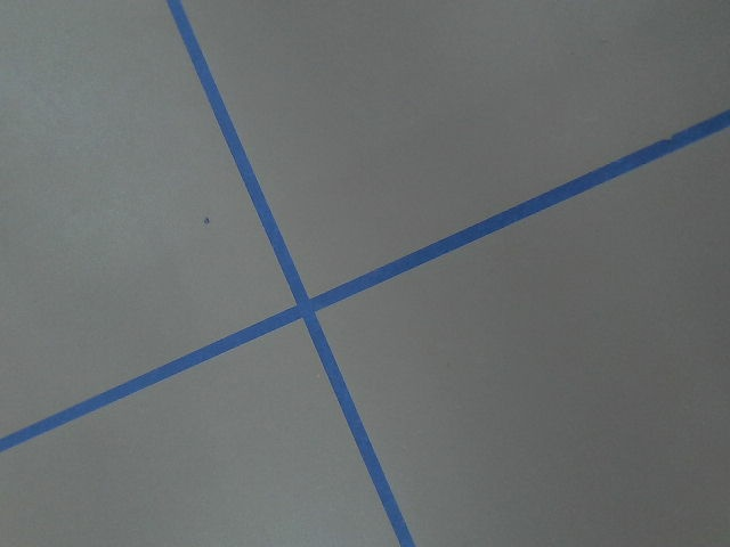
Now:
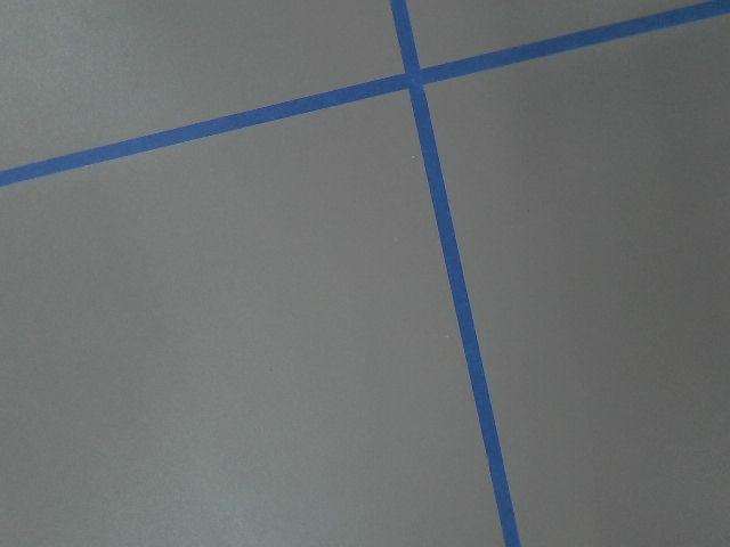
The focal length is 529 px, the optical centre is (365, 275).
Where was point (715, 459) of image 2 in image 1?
out of view
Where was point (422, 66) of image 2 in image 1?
[311, 297]
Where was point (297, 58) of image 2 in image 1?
[206, 309]
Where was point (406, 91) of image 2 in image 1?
[301, 320]
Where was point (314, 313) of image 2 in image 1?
[262, 526]
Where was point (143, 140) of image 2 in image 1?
[97, 398]
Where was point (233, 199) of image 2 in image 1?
[177, 436]
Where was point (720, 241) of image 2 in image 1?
[615, 406]
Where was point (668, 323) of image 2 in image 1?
[584, 491]
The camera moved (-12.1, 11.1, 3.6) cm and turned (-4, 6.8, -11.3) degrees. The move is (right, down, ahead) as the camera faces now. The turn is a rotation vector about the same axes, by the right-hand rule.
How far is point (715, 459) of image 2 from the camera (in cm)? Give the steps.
Same point in image 1: out of view, so can't triangulate
Depth ≈ 34.5 cm
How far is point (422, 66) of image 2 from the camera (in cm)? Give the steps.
Same point in image 1: (311, 297)
Lens distortion: small
Corrected for the turn = (311, 297) rotated by (4, -6.8, 11.3) degrees = (247, 243)
Shift in y = 243 - 66 = 177 px
Pixels from centre = 243 - 275 = -32 px
Depth = (focal length × move down - pixels from centre × move ahead) / shift = (529 × 11.1 - (-32) × 3.6) / 177 = (5871.9 - (-115.2)) / 177 = 5987.1 / 177 = 33.8 cm
